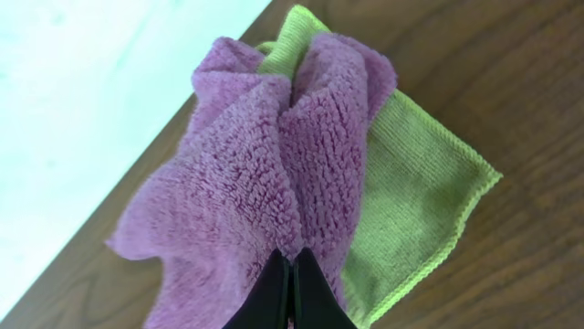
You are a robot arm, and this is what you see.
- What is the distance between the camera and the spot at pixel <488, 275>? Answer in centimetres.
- 13.0 cm.
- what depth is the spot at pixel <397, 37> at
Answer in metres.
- 0.171 m.
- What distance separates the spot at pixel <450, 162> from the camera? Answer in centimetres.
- 14.0 cm.
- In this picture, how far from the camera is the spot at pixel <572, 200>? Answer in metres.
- 0.119 m.
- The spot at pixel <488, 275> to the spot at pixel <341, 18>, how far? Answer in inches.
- 6.6 in.
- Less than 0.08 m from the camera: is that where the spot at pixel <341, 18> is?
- No.
